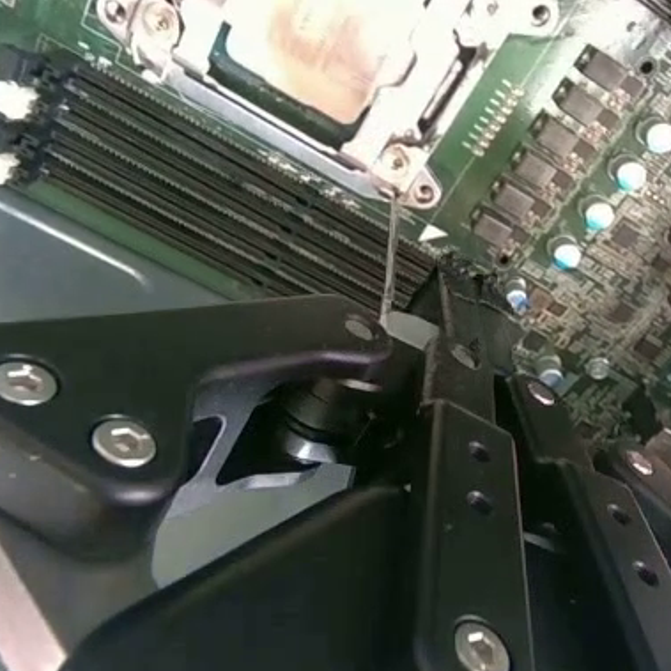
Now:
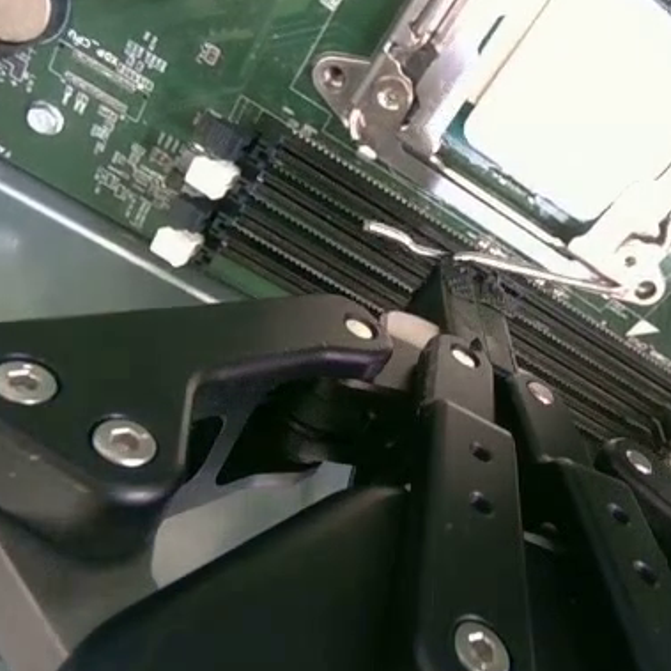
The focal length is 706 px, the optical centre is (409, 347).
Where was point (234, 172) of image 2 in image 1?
[33, 97]
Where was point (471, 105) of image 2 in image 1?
[228, 25]
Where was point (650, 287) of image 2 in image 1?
[428, 191]
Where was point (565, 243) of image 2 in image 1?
[337, 151]
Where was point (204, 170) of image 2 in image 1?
[2, 93]
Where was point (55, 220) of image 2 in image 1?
out of view
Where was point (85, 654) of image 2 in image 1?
on the gripper
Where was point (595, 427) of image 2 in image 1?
hidden
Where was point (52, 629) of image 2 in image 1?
on the gripper
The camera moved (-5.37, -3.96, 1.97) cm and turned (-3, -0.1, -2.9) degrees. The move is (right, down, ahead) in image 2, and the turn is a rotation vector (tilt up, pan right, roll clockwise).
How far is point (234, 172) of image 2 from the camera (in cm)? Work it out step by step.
In image 1: (33, 97)
Lens distortion: small
Corrected for the turn = (33, 97) rotated by (3, 0.1, 2.9) degrees = (41, 36)
Disparity in x = 41 - 234 = -193 px
Pixels from centre = 41 - 409 = -368 px
Depth = (focal length · move right - pixels from centre · move ahead) / disparity = (706 · (-5.37) - (-368) · 1.97) / (-193) = (-3791.22 - (-724.96)) / (-193) = -3066.26 / (-193) = 15.9 cm
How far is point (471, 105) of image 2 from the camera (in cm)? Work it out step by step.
In image 1: (228, 25)
Lens distortion: small
Corrected for the turn = (228, 25) rotated by (3, 0.1, 2.9) degrees = (242, -30)
Disparity in x = 242 - 471 = -229 px
Pixels from centre = 242 - 409 = -167 px
Depth = (focal length · move right - pixels from centre · move ahead) / disparity = (706 · (-5.37) - (-167) · 1.97) / (-229) = (-3791.22 - (-328.99)) / (-229) = -3462.23 / (-229) = 15.1 cm
